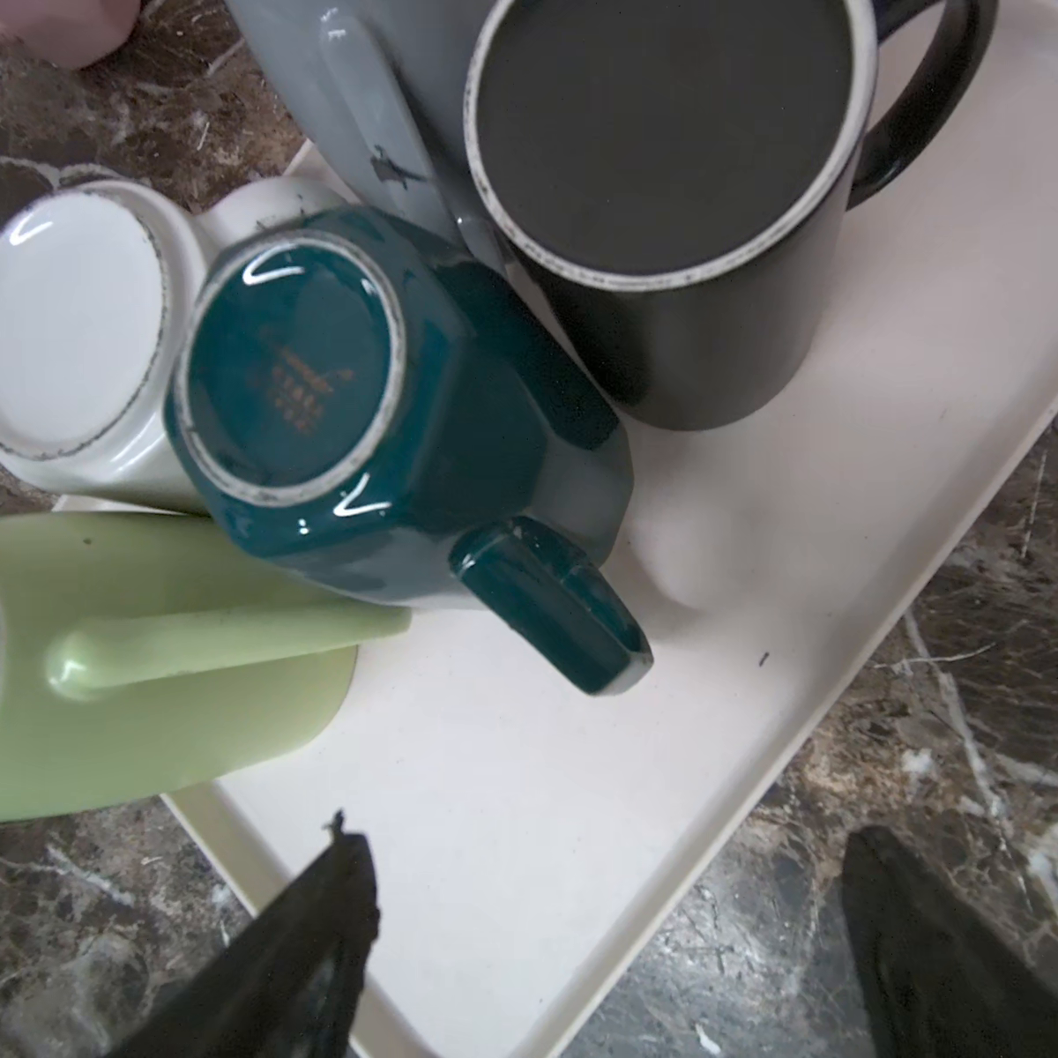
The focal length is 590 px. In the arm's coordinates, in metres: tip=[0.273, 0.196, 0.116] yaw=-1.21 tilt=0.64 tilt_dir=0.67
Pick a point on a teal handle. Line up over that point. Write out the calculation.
Teal handle: at (517, 563)
Where the gripper would land: (676, 732)
Error right in the image ≈ -0.024 m
Error up in the image ≈ 0.047 m
Image right, in the arm's axes = (cos(yaw), sin(yaw)) = (cos(-1.21), sin(-1.21)) = (0.353, -0.936)
Image up, in the arm's axes = (-sin(yaw), cos(yaw)) = (0.936, 0.353)
Move = error right · image right + error up · image up = -0.024 · (0.353, -0.936) + 0.047 · (0.936, 0.353) = (0.036, 0.039) m
Target = tip + move = (0.273, 0.196) + (0.036, 0.039) = (0.309, 0.235) m
Distance to move = √(0.036² + 0.039²) = 0.053 m
Lined up already (within 0.02 m)? 0.053 ≥ 0.02, so no
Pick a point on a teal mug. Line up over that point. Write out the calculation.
Teal mug: at (398, 443)
Where the gripper would land: (676, 732)
Error right in the image ≈ -0.035 m
Error up in the image ≈ 0.064 m
Image right, in the arm's axes = (cos(yaw), sin(yaw)) = (cos(-1.21), sin(-1.21)) = (0.353, -0.936)
Image up, in the arm's axes = (-sin(yaw), cos(yaw)) = (0.936, 0.353)
Move = error right · image right + error up · image up = -0.035 · (0.353, -0.936) + 0.064 · (0.936, 0.353) = (0.048, 0.055) m
Target = tip + move = (0.273, 0.196) + (0.048, 0.055) = (0.321, 0.251) m
Distance to move = √(0.048² + 0.055²) = 0.073 m
Lined up already (within 0.02 m)? 0.073 ≥ 0.02, so no
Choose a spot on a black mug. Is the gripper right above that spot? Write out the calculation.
Black mug: at (675, 160)
Where the gripper would land: (676, 732)
Error right in the image ≈ 0.013 m
Error up in the image ≈ 0.116 m
Image right, in the arm's axes = (cos(yaw), sin(yaw)) = (cos(-1.21), sin(-1.21)) = (0.353, -0.936)
Image up, in the arm's axes = (-sin(yaw), cos(yaw)) = (0.936, 0.353)
Move = error right · image right + error up · image up = 0.013 · (0.353, -0.936) + 0.116 · (0.936, 0.353) = (0.113, 0.029) m
Target = tip + move = (0.273, 0.196) + (0.113, 0.029) = (0.386, 0.225) m
Distance to move = √(0.113² + 0.029²) = 0.117 m
Lined up (within 0.02 m)? 0.117 ≥ 0.02, so no
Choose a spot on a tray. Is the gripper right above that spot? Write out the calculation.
Tray: at (546, 809)
Where the gripper would land: (676, 732)
Error right in the image ≈ -0.045 m
Error up in the image ≈ -0.025 m
Image right, in the arm's axes = (cos(yaw), sin(yaw)) = (cos(-1.21), sin(-1.21)) = (0.353, -0.936)
Image up, in the arm's axes = (-sin(yaw), cos(yaw)) = (0.936, 0.353)
Move = error right · image right + error up · image up = -0.045 · (0.353, -0.936) + (-0.025) · (0.936, 0.353) = (-0.039, 0.033) m
Target = tip + move = (0.273, 0.196) + (-0.039, 0.033) = (0.234, 0.229) m
Distance to move = √((-0.039)² + 0.033²) = 0.051 m
Lined up (within 0.02 m)? 0.051 ≥ 0.02, so no
